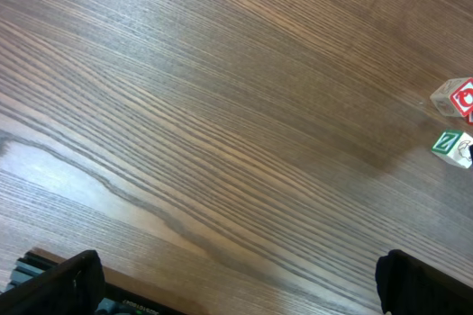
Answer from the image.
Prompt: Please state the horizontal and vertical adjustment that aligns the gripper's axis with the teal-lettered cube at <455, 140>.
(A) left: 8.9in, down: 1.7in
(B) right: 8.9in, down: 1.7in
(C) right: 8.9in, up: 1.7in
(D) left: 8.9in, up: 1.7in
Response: B

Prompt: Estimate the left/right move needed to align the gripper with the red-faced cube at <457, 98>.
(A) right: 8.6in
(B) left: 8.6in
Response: A

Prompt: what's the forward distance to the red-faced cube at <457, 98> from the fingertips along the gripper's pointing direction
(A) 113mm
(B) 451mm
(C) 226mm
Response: C

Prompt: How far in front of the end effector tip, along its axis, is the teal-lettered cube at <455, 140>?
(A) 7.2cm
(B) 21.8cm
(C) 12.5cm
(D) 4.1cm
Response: B

